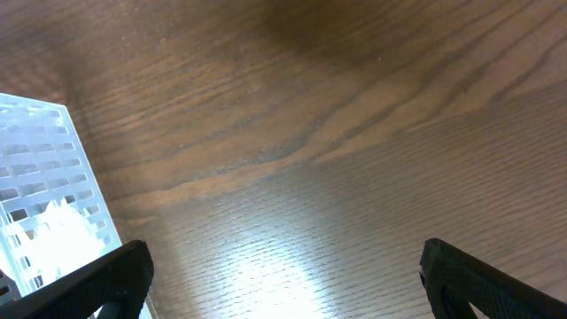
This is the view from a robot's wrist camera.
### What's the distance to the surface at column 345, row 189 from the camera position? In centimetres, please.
Around 23.1 centimetres

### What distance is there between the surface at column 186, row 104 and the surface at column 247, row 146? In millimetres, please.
Around 61 millimetres

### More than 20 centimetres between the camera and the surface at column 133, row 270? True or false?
False

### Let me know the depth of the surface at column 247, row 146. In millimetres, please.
Around 233 millimetres

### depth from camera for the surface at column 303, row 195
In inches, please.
Around 9.2 inches

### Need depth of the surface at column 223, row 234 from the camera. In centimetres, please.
Around 24.2 centimetres

